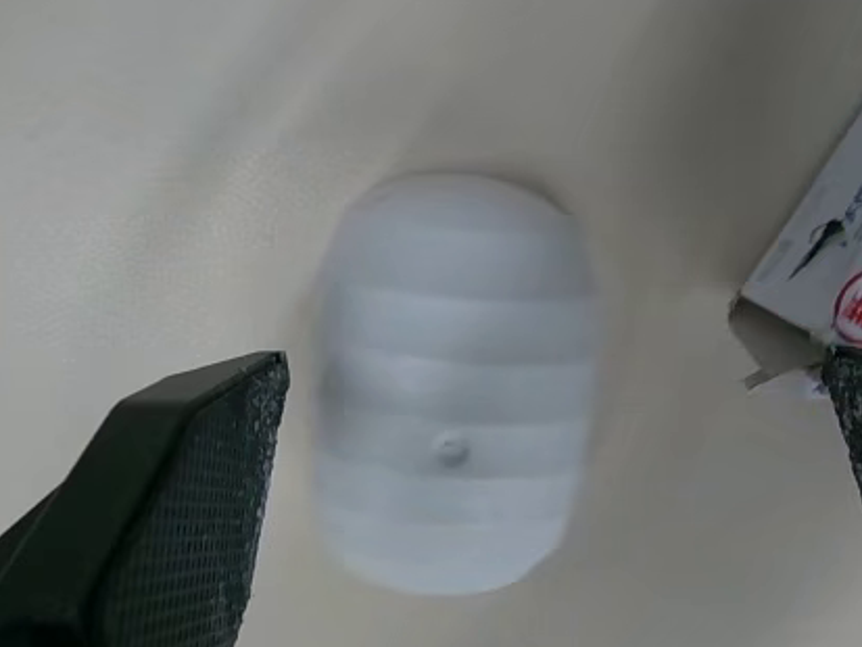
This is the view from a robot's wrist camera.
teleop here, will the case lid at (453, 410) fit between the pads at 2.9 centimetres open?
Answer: no
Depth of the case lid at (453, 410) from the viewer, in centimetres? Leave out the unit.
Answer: 12.4
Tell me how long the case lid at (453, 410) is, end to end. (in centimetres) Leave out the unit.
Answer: 6.5
